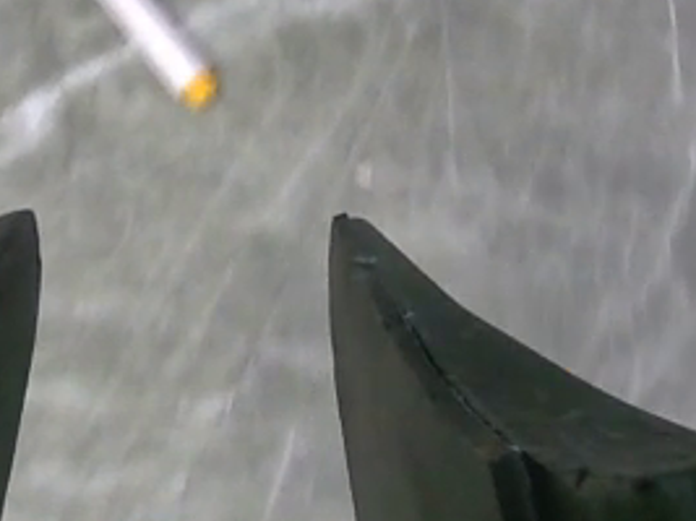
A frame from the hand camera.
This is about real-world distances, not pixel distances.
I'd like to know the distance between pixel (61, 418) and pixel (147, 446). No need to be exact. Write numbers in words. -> One inch.
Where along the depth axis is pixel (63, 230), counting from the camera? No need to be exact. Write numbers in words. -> Twelve inches.
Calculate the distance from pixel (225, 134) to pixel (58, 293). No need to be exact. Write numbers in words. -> Three inches.
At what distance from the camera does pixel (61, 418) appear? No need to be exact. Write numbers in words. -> Twelve inches.
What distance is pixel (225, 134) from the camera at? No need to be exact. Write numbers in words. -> Twelve inches.
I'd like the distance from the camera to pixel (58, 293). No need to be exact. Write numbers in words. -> Twelve inches.
